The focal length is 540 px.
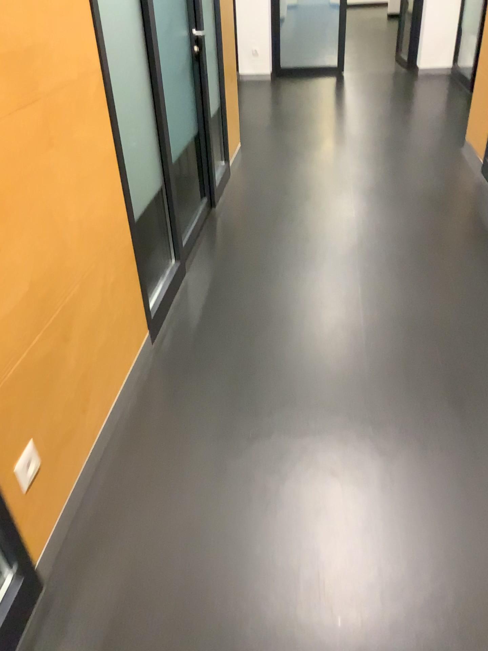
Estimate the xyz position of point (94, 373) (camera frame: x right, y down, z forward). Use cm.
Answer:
(-47, 18, 171)

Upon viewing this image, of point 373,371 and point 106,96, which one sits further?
point 373,371

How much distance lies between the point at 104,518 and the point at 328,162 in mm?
3258

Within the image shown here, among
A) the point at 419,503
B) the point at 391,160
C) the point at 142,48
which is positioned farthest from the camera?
the point at 391,160

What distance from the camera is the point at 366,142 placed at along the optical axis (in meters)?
4.46

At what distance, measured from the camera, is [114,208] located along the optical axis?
1.84 metres

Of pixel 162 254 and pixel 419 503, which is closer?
pixel 419 503

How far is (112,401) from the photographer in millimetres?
1888

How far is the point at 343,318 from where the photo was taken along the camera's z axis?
237 cm

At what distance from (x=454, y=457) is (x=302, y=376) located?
61cm

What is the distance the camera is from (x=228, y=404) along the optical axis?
6.40ft

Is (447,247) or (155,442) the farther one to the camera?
(447,247)

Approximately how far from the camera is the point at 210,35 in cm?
358

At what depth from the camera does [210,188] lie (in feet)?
12.4

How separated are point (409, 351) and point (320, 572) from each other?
1036 mm

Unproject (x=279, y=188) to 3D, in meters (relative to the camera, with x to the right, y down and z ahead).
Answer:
(0.26, -0.91, 3.76)

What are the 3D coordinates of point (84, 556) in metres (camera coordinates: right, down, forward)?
(-0.44, 0.66, 1.49)

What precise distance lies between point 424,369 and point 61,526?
1.38 meters

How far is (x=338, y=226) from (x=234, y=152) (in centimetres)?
139

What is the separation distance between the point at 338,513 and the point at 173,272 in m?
1.54

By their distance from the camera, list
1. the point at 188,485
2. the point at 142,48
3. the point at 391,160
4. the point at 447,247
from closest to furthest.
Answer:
the point at 188,485, the point at 142,48, the point at 447,247, the point at 391,160

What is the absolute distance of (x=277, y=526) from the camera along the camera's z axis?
1528mm

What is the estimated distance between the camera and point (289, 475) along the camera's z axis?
1.68 m
